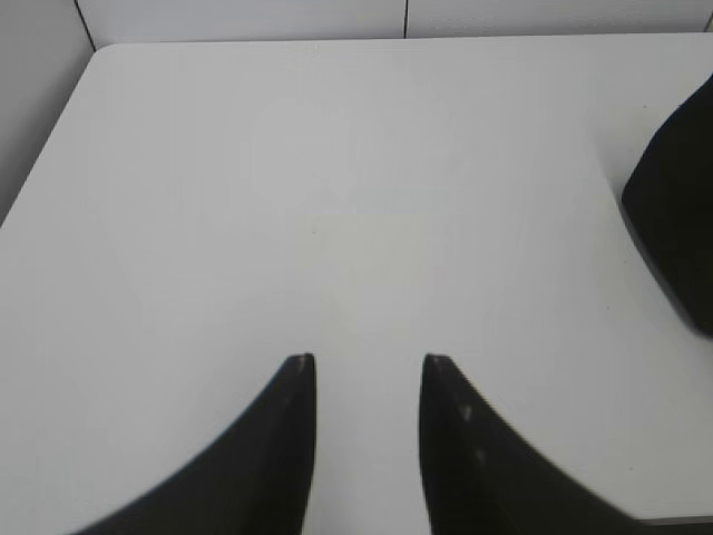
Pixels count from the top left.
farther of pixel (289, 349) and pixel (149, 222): pixel (149, 222)
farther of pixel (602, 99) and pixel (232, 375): pixel (602, 99)
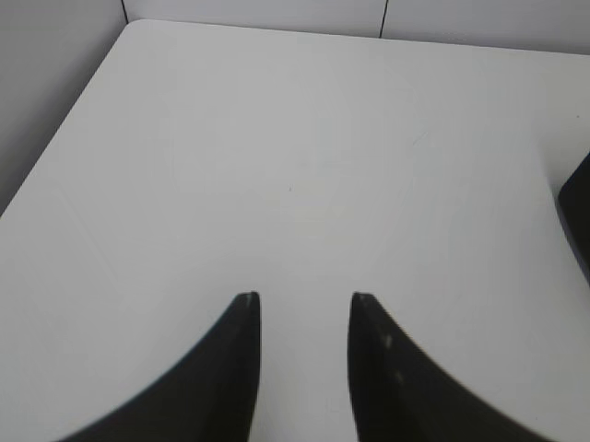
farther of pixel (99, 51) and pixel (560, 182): pixel (99, 51)
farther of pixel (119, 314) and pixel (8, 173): pixel (8, 173)
